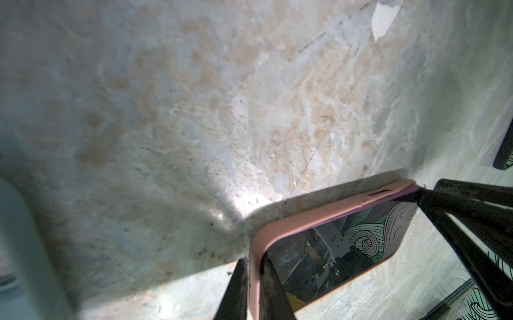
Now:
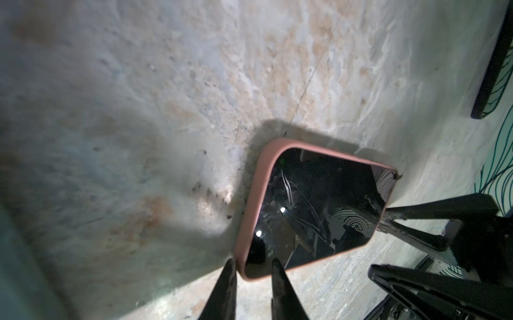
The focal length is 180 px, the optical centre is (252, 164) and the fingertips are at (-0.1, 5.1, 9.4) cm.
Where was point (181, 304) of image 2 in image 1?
out of view
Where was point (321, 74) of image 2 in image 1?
[322, 152]
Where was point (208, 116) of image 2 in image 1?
[217, 197]
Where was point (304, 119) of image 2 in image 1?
[304, 189]
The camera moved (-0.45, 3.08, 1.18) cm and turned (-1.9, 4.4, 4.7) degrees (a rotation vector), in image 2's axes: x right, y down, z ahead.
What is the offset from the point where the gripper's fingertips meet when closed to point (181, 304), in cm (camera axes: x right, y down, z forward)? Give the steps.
In image 1: out of view, so can't triangulate
Estimated depth ≈ 9.2 cm
Right of the camera ≈ -3.6 cm
Down from the camera ≈ 6.7 cm
From the fingertips = (right, down, depth) − fingertips = (-3.6, 6.7, 9.2) − (-0.1, 5.1, 9.4) = (-3.5, 1.6, -0.2) cm
Would the fingertips close on that exact spot? maybe
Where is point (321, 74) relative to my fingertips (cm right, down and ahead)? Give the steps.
In image 1: (322, 152)
Lens distortion: small
Corrected for the turn = (322, 152) rotated by (1.9, -4.4, -4.7) degrees = (305, 141)
Disparity in y = 141 − 74 = 67 px
Pixels from centre = 141 − 164 = -23 px
Depth = (focal length × move down − pixels from centre × move ahead) / disparity = (180 × 3.08 − (-23) × 1.18) / 67 = (554.4 − (-27.14)) / 67 = 581.54 / 67 = 8.7 cm
Right of the camera ≈ 3.3 cm
Down from the camera ≈ -4.1 cm
From the fingertips = (right, down, depth) − fingertips = (3.3, -4.1, 8.7) − (-0.1, 5.1, 9.4) = (3.4, -9.2, -0.7) cm
Would the fingertips close on that exact spot? no
